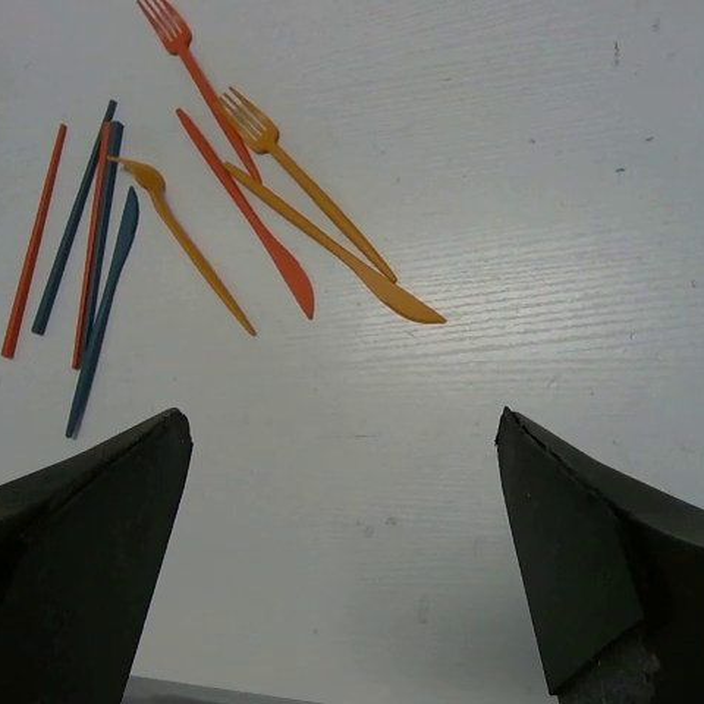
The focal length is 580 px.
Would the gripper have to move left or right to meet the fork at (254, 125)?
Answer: Should be left.
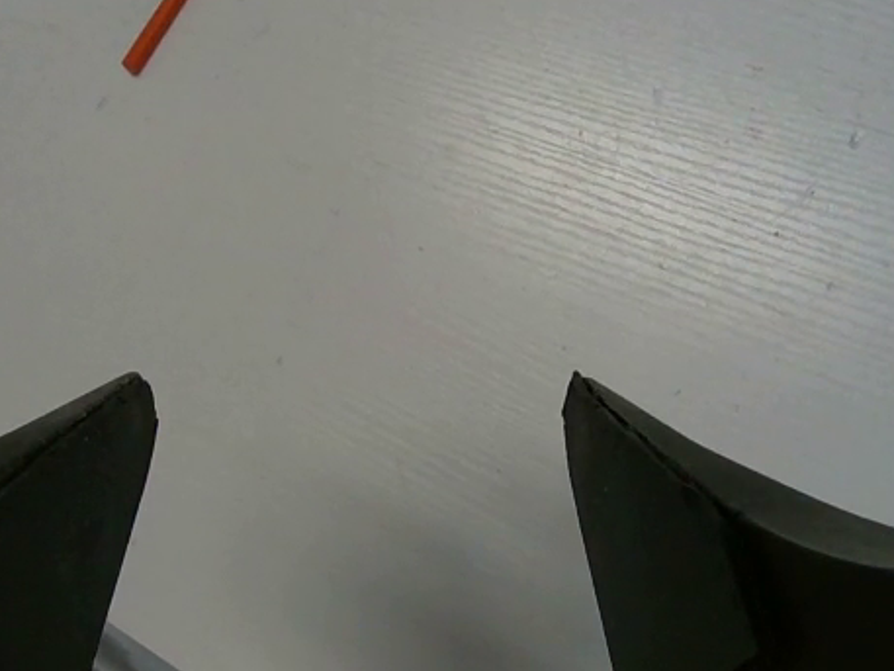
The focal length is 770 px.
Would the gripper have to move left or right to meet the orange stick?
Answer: Should be left.
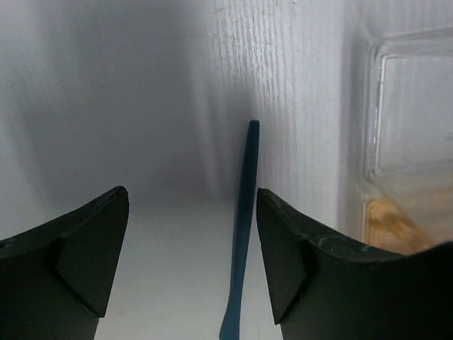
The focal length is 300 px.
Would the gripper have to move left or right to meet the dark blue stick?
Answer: Should be right.
